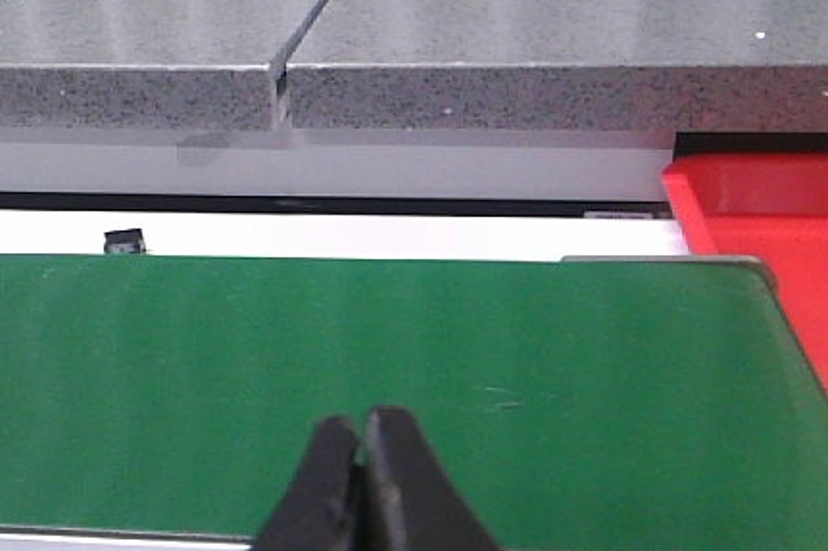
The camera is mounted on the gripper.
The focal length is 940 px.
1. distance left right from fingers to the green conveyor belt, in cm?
7.5 to the right
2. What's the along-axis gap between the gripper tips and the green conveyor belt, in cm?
15.8
